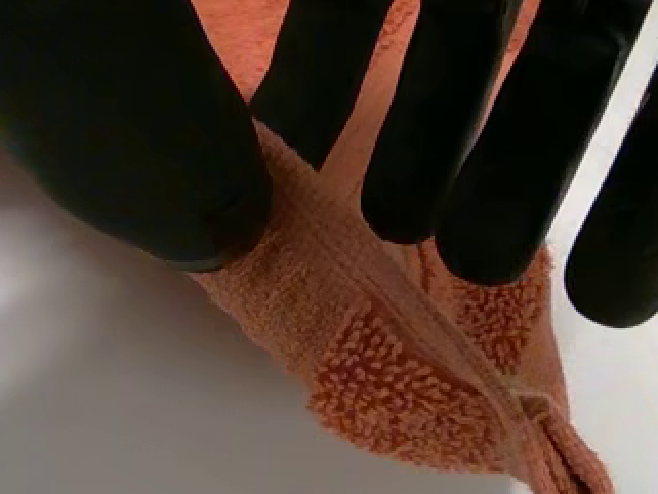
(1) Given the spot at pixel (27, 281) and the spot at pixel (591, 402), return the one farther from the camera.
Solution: The spot at pixel (591, 402).
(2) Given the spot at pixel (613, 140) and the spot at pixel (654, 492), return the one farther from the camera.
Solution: The spot at pixel (613, 140).
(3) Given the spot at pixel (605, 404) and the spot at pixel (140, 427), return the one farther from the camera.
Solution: The spot at pixel (605, 404).
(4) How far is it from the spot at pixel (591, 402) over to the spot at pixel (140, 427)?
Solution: 11.8 cm.
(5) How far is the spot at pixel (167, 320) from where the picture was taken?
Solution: 16.4 cm.
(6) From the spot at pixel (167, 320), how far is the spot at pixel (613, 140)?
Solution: 21.4 cm.
